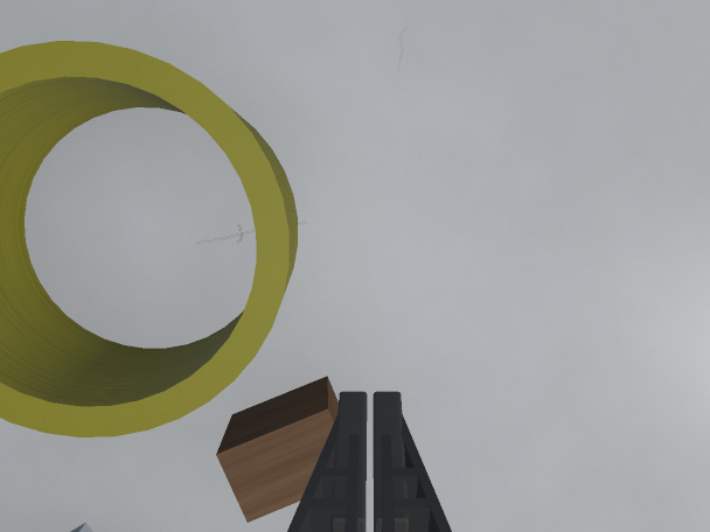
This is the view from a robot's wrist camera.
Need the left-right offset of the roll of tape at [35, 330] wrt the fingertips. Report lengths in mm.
Best guess: 94 millimeters to the left.
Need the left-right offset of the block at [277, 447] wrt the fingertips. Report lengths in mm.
Best guess: 26 millimeters to the left.
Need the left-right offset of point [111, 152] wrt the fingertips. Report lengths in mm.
Best guess: 79 millimeters to the left.
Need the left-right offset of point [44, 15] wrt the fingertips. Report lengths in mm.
Best guess: 96 millimeters to the left.
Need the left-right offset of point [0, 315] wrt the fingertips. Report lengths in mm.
Best guess: 98 millimeters to the left.
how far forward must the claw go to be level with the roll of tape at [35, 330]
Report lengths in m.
Roughly 0.015 meters ahead of the tips.
